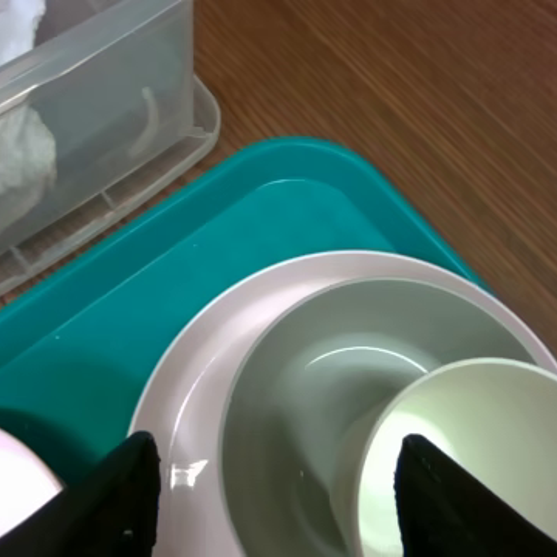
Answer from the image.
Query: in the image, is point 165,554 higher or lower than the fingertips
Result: lower
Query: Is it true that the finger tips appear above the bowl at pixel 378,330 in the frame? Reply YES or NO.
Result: NO
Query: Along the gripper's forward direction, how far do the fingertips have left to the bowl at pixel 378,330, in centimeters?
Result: 10.4
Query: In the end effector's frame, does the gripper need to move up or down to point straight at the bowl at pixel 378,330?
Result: down
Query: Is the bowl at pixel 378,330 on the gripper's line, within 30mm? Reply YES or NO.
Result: NO
